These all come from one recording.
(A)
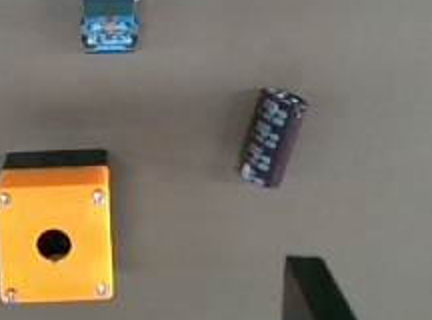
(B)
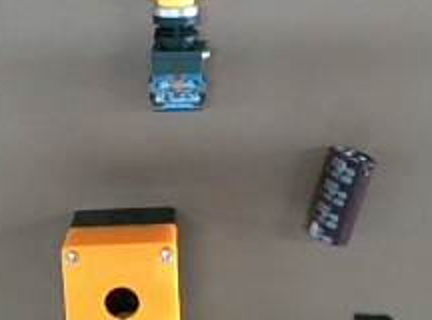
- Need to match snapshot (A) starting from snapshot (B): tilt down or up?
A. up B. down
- B. down
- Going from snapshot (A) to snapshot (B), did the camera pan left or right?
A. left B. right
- A. left
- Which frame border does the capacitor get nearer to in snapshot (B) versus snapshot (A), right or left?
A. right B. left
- A. right
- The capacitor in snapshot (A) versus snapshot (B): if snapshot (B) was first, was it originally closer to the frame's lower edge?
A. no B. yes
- B. yes
